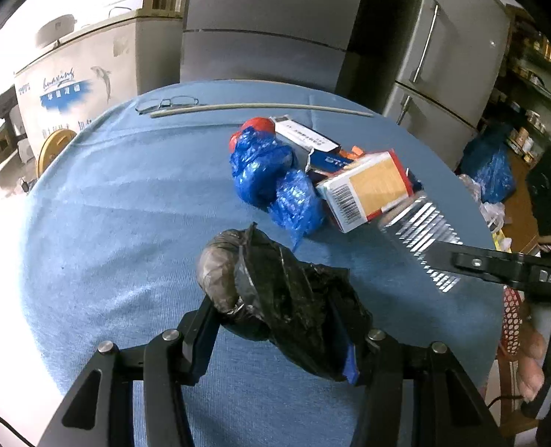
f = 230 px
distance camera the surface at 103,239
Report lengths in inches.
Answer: around 7 inches
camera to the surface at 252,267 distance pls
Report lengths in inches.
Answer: around 4 inches
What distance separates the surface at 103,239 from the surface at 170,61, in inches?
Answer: around 45 inches
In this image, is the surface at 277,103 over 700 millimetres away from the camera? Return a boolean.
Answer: false
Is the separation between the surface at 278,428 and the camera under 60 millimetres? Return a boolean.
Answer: false
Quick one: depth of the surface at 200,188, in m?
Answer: around 0.23 metres
